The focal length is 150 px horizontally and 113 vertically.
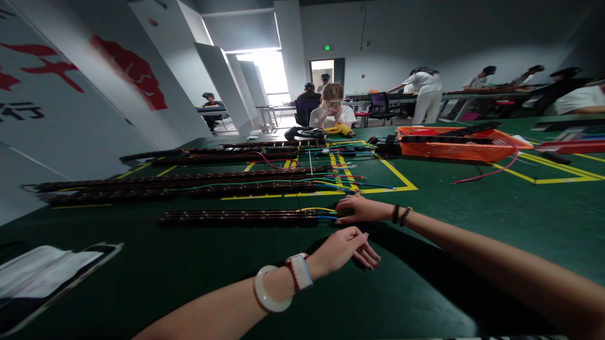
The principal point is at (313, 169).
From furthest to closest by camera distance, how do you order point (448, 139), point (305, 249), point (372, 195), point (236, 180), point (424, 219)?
point (448, 139)
point (236, 180)
point (372, 195)
point (305, 249)
point (424, 219)

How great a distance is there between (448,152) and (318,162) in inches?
21.36

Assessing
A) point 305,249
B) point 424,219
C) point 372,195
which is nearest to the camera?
point 424,219

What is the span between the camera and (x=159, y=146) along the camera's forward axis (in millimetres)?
1060

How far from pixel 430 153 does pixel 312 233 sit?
2.156 feet

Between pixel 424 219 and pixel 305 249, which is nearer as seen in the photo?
pixel 424 219

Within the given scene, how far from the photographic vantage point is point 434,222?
0.846 ft

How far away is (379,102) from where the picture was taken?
2.576 metres

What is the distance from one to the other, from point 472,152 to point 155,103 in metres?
2.017

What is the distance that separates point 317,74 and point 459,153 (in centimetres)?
757.9

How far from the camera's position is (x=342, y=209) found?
0.362 metres

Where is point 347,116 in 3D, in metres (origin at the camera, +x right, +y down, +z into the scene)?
(0.308, -0.634, 1.334)

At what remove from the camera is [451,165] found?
590 millimetres

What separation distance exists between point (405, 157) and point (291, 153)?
52.7cm

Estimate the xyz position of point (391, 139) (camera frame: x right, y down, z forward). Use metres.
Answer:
(0.433, -0.221, 0.822)

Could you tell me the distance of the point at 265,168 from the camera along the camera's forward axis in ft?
2.079

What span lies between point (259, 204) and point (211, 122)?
182.30 inches

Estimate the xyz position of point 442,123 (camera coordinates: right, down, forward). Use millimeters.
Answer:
(2570, -1213, 2933)

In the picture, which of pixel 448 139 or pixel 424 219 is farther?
pixel 448 139

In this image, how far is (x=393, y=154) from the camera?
689mm

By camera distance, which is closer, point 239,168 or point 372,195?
point 372,195

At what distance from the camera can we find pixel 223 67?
7.196 ft

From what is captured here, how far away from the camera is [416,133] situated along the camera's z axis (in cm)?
70.1
